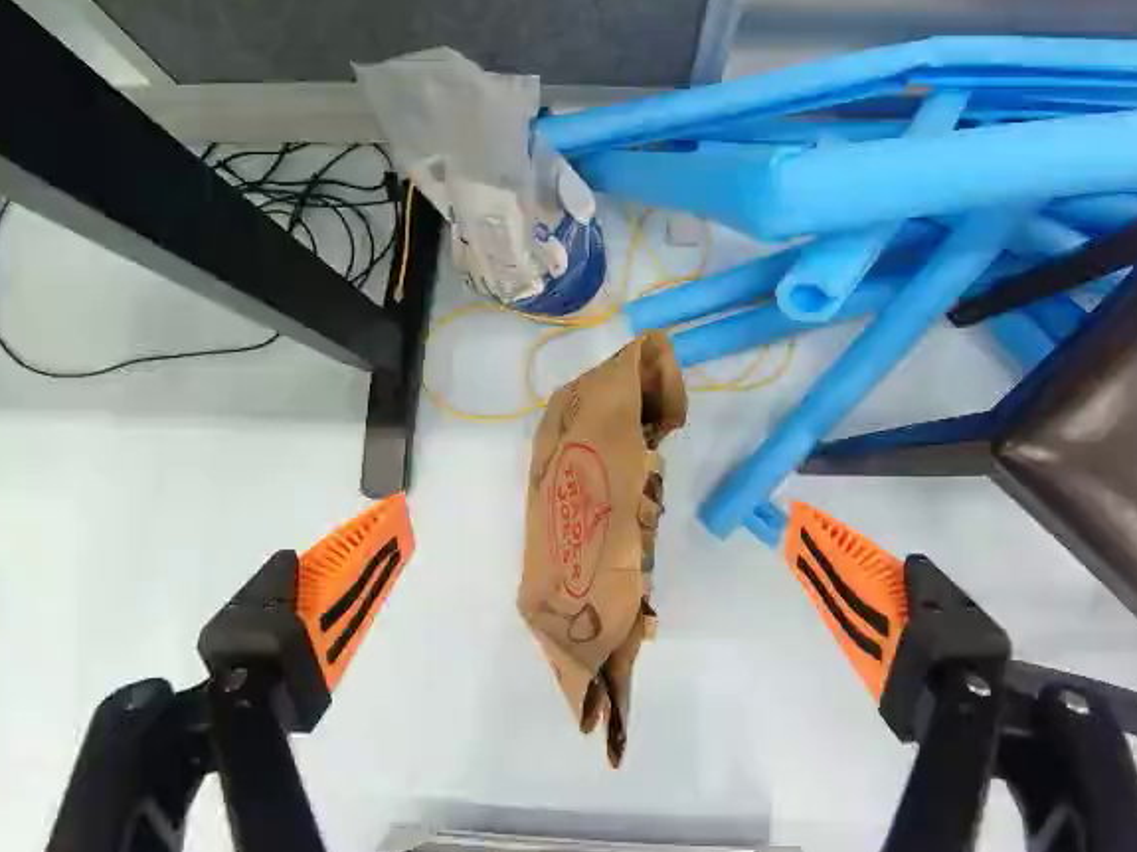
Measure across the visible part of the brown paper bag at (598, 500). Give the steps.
Real span: about 34.3 cm
Endpoints: (569, 701), (621, 351)
Apparent span = sqrt((621 - 569)^2 + (701 - 351)^2) = 354 px
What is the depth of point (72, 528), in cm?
74.9
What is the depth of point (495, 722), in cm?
70.4
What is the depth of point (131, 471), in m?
0.763
